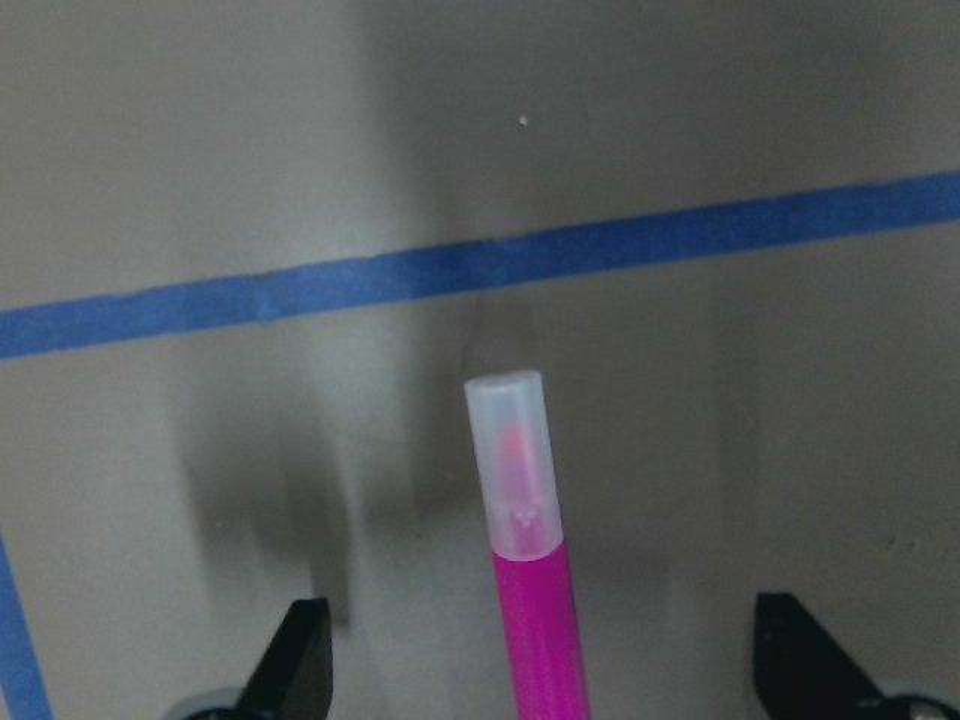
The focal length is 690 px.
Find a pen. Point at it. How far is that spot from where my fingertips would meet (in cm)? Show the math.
Where the fingertips would meet: pixel (537, 611), depth ≈ 16.0 cm
Pen: pixel (504, 404), depth ≈ 14.1 cm
Ahead = object depth − fingertip depth = 14.1 − 16.0 = -1.9 cm
Right of the fingertips ≈ -0.8 cm
Down from the fingertips ≈ -4.9 cm
Total distance = √(ahead² + right² + down²) = √((-1.9)² + (-0.8)² + (-4.9)²) = 5.3 cm
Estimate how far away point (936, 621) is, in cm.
15.4
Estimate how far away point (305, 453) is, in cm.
15.1
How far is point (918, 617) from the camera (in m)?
0.15
